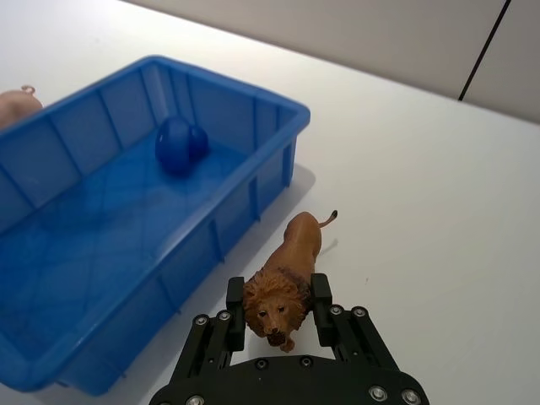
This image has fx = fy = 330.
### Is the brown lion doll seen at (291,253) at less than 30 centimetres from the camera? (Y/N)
Y

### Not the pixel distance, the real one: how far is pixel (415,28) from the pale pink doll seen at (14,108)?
43.4 centimetres

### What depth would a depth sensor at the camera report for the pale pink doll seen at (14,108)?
30.4 centimetres

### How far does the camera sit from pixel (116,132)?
30.7 centimetres

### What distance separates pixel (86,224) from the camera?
26.5 centimetres

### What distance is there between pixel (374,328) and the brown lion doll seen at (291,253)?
5.7 centimetres

